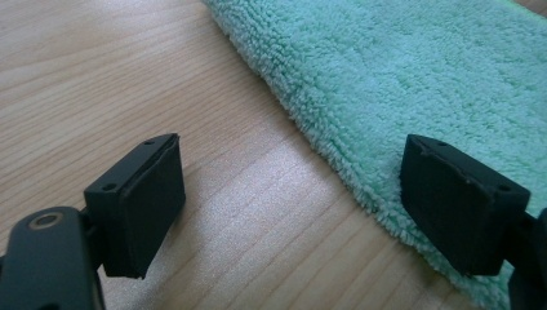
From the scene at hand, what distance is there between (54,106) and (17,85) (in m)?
0.022

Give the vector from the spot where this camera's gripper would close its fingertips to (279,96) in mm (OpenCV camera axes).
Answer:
(-8, -26, 3)

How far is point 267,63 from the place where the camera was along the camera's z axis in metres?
0.101

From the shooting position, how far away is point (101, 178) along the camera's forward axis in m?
0.065

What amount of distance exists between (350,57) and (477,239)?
2.77 inches

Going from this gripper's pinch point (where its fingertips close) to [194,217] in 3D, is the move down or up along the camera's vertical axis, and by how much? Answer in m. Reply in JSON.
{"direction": "down", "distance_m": 0.020}

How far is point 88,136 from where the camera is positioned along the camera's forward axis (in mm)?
110

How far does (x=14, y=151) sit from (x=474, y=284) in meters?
0.162

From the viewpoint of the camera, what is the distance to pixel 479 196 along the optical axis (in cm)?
6.0

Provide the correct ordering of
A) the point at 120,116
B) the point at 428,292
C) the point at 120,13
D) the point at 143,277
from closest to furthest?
the point at 143,277 → the point at 428,292 → the point at 120,116 → the point at 120,13

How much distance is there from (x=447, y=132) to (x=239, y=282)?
86mm

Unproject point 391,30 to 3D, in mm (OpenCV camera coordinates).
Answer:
(48, -51, 114)

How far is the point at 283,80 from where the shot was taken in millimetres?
99

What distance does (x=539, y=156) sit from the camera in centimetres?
9.2

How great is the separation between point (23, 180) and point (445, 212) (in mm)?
139

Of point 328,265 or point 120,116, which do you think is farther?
point 120,116

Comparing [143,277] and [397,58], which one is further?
[397,58]

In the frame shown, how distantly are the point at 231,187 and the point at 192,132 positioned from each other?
0.029 metres

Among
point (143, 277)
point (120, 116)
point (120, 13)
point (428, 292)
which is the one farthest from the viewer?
point (120, 13)

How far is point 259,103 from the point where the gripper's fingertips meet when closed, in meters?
0.030

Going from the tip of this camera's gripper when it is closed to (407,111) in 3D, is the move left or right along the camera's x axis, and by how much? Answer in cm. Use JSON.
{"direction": "right", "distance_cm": 3.7}

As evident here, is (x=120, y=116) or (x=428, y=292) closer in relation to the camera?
(x=428, y=292)

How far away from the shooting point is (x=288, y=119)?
117mm

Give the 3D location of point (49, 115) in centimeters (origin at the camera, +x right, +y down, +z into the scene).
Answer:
(-9.2, -1.6, 11.4)

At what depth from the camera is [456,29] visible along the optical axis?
11.8 centimetres

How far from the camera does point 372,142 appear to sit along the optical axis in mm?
92

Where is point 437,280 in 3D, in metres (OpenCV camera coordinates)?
(0.054, 0.041, 0.091)
